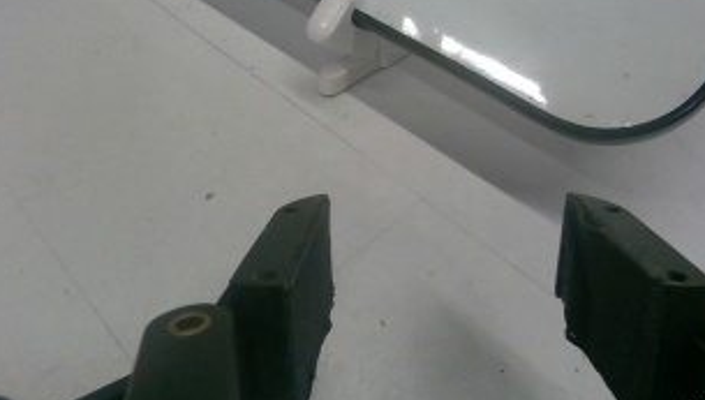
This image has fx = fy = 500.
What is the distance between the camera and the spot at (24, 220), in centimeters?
Seen from the camera, the spot at (24, 220) lies at a depth of 16.8 cm.
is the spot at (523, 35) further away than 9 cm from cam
Yes
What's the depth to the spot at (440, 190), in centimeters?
From the viewpoint of this photo, the spot at (440, 190) is 16.4 cm away.
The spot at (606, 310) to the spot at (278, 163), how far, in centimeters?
Measured in 3D, the distance from the spot at (606, 310) to the spot at (278, 163) is 12.3 cm.
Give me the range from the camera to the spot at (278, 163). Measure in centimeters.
The camera is separated from the spot at (278, 163) by 17.6 cm.
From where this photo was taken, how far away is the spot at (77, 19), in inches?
In this image, the depth of the spot at (77, 19) is roughly 9.4 in.
